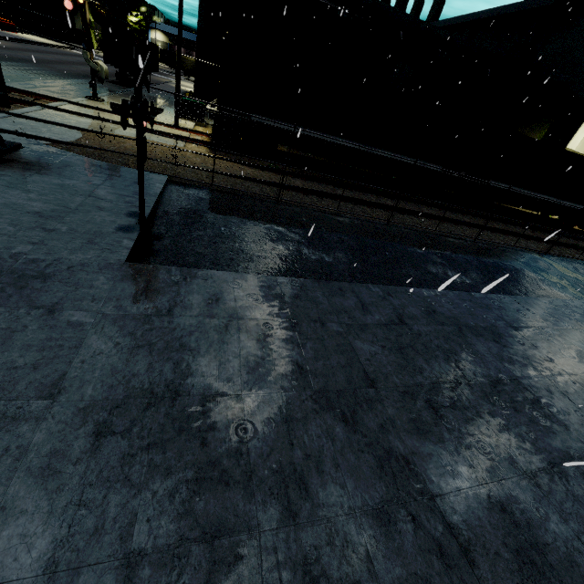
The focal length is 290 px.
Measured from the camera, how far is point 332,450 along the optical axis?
2.98 meters

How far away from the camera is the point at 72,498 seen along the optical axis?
7.09 ft

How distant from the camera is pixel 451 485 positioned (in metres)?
2.99

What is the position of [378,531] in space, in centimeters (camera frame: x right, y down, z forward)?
(74, 204, 249)

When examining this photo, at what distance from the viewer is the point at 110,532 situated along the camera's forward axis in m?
2.07

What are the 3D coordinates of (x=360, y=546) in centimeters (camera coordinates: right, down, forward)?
(56, 207, 238)

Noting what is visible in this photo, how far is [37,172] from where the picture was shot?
254 inches

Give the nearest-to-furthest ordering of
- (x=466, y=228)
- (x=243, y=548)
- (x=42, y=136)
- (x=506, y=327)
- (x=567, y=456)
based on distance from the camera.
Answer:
(x=243, y=548)
(x=567, y=456)
(x=506, y=327)
(x=42, y=136)
(x=466, y=228)

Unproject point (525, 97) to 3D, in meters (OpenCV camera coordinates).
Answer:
(22.76, -19.01, 28.50)

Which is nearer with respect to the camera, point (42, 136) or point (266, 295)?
point (266, 295)

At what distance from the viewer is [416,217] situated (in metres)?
11.8

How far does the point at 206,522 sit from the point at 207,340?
1930 mm

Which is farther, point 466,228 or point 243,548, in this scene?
point 466,228

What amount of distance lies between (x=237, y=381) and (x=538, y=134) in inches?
1364

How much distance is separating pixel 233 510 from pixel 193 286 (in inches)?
122

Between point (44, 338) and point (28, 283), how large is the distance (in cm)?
110

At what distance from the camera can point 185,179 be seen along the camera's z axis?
8.53 m

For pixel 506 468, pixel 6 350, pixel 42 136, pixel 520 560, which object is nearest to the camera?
pixel 520 560

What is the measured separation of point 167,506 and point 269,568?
88 centimetres

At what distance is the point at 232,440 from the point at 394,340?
304 centimetres

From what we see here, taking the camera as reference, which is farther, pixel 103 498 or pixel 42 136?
pixel 42 136

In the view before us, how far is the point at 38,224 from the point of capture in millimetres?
4871

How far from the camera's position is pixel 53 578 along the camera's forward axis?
1.83m
